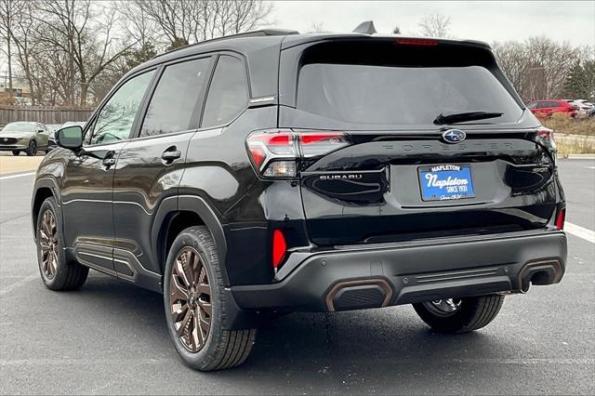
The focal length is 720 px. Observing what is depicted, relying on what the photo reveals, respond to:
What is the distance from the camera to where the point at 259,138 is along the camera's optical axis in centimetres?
343

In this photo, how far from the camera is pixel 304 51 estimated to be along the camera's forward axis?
3.60m

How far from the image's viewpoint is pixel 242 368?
402 cm

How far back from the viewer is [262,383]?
3799 millimetres

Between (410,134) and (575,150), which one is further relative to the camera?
(575,150)

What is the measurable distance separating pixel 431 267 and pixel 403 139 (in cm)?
63

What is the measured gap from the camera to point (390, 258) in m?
3.36

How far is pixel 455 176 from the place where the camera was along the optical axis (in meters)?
3.60

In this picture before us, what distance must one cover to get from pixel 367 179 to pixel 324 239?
0.35 metres

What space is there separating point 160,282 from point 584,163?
2179 cm

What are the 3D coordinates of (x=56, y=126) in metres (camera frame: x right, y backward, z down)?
(-11.86, -35.44, -3.50)

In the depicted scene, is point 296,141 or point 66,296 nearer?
point 296,141

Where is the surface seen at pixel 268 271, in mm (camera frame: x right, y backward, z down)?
(-138, -3387, 347)

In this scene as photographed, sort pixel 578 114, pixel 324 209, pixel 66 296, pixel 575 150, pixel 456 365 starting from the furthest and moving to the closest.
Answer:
pixel 578 114, pixel 575 150, pixel 66 296, pixel 456 365, pixel 324 209

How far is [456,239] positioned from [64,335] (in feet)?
8.82

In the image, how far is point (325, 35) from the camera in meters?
3.62

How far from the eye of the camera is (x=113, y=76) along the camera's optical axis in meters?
53.7

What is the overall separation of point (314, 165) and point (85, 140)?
9.21ft

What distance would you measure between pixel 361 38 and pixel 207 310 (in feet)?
5.34

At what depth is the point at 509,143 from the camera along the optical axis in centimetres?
377

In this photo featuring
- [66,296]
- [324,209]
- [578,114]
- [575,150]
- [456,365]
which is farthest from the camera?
[578,114]

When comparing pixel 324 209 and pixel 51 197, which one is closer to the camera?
pixel 324 209

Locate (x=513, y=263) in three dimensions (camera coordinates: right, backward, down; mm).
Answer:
(1098, -3662, 333)
